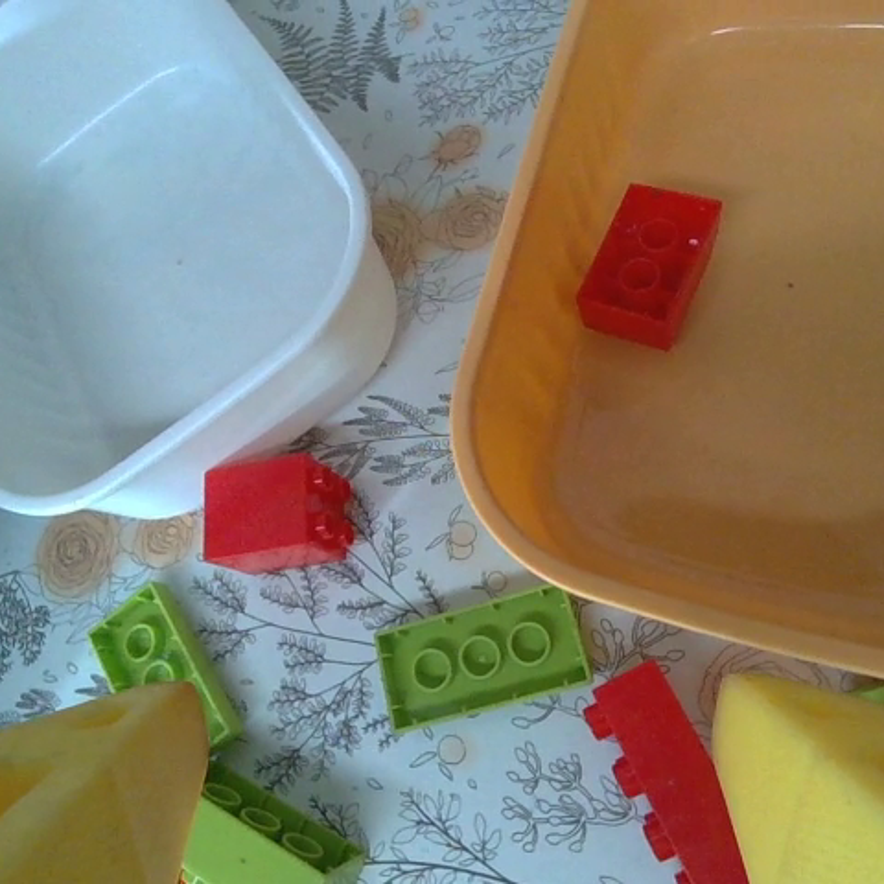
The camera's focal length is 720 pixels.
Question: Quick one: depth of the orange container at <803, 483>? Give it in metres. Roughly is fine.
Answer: About 0.22 metres

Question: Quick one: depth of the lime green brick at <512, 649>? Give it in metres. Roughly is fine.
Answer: About 0.22 metres

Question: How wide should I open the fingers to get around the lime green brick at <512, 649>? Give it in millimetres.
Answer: About 29 millimetres

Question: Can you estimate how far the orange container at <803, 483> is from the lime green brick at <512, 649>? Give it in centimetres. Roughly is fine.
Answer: About 10 centimetres

